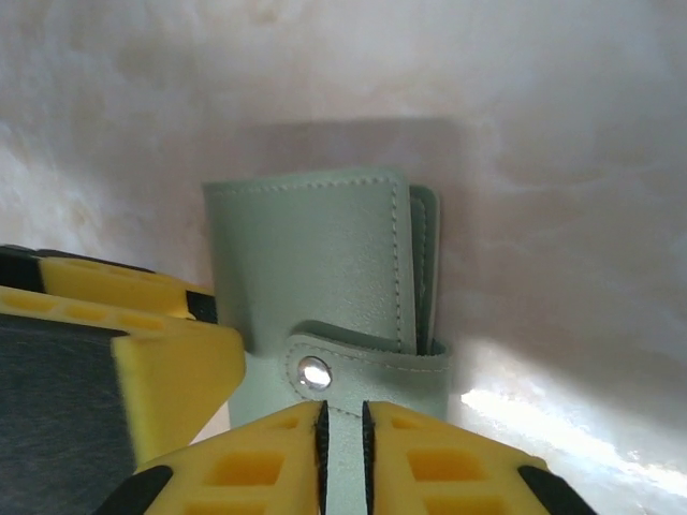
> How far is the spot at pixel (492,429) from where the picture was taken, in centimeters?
In camera coordinates, the spot at pixel (492,429) has a depth of 11.4 cm.
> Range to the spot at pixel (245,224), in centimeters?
Measured from the camera, the spot at pixel (245,224) is 12.0 cm away.
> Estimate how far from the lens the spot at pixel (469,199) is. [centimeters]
From the lens, the spot at pixel (469,199) is about 10.7 cm away.
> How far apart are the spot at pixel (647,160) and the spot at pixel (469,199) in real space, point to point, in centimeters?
A straight line from the spot at pixel (647,160) to the spot at pixel (469,199) would be 3.7 cm long.
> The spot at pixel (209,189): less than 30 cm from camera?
Yes
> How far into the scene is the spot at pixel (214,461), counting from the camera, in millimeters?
The spot at pixel (214,461) has a depth from the camera of 66 mm.
